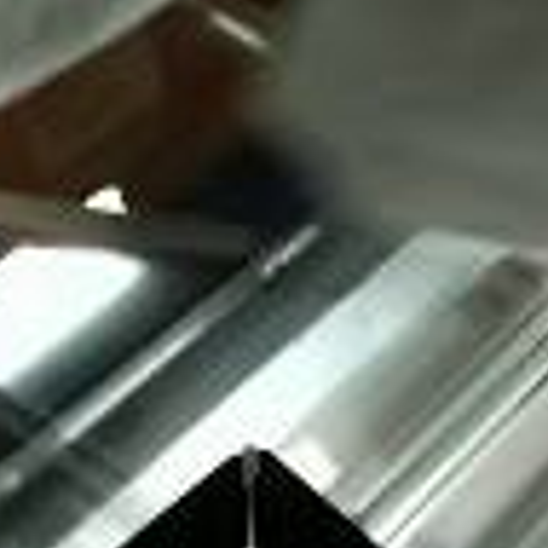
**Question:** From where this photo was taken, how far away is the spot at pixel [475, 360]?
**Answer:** 562 millimeters

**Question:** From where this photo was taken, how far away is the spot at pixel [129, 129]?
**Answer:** 390 millimeters

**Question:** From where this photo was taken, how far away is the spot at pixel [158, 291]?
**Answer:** 420 millimeters

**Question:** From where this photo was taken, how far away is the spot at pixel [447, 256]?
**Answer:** 512 millimeters

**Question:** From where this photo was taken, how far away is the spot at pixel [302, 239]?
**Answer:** 460 millimeters

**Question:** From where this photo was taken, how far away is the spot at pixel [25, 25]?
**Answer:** 347 millimeters

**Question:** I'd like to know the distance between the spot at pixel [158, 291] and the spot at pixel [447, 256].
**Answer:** 135 millimeters

